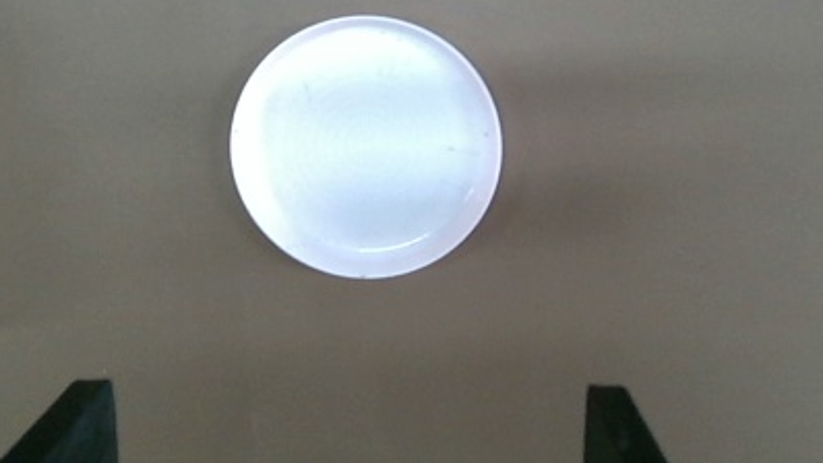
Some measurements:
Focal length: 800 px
(1) Forward gap along the gripper's pointing direction between gripper tips and the plate at column 369, row 145?
Solution: 15.7 inches
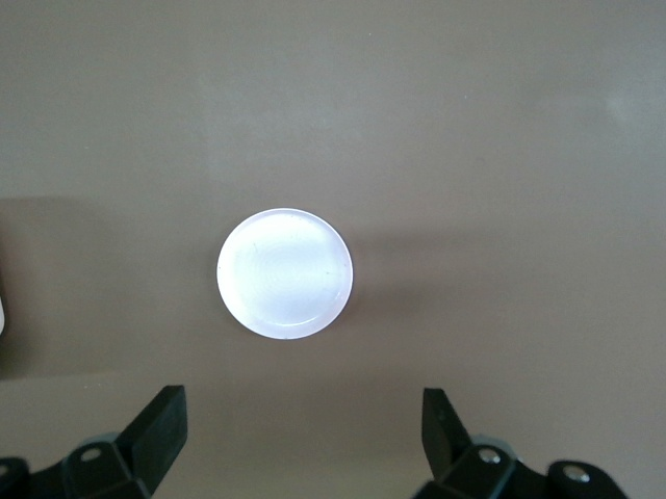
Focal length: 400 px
(2) Forward gap along the gripper's pointing direction between gripper tips and the plate at column 285, row 272?
Solution: 15.9 inches
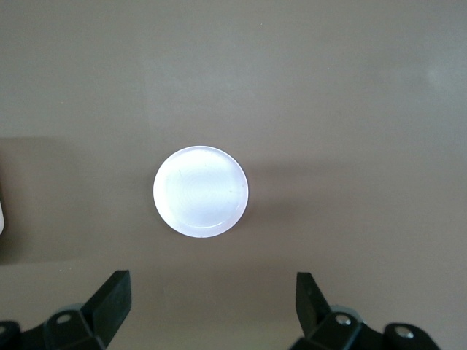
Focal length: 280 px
(3) Forward gap along the gripper's pointing direction between gripper tips and the plate at column 200, row 182?
Solution: 15.9 inches
